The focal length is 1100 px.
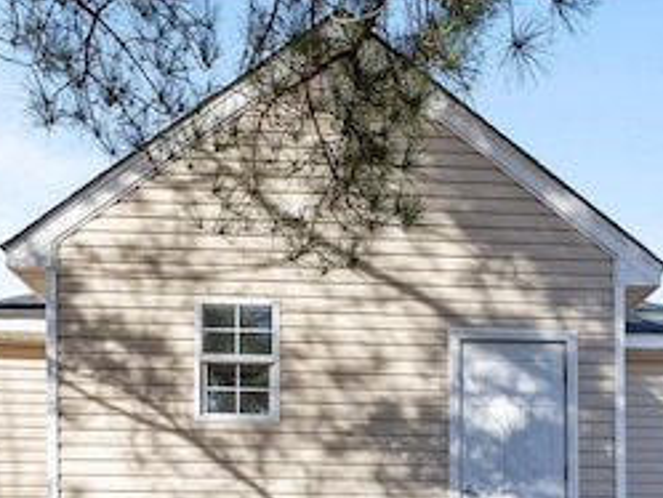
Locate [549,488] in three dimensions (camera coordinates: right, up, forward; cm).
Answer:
(192, -211, 950)

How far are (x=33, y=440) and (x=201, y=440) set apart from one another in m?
2.58

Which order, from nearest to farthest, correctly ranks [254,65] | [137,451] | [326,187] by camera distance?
[254,65] < [326,187] < [137,451]

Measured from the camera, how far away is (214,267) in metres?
9.71

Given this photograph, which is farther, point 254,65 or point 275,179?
point 275,179

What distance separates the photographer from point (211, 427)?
30.8 ft

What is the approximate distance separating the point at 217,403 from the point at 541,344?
9.59 feet

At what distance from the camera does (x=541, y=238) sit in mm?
9927

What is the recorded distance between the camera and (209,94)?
6.63m

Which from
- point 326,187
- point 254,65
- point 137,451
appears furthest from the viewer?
point 137,451

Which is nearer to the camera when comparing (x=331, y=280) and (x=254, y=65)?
(x=254, y=65)

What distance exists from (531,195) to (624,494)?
9.16 feet

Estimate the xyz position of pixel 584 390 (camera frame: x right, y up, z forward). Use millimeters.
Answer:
(2255, -1256, 9685)

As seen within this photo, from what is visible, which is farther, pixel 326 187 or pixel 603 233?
pixel 603 233

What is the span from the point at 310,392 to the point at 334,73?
146 inches

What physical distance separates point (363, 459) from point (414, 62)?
4399mm

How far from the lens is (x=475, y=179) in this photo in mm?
9962

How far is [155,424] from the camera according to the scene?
30.8ft

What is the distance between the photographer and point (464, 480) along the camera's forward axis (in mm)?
9433

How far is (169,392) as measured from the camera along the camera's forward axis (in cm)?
942

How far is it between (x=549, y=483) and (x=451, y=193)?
2720 mm

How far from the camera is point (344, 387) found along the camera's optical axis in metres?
9.51

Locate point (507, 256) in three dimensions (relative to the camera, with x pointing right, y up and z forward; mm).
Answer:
(1576, -78, 9880)
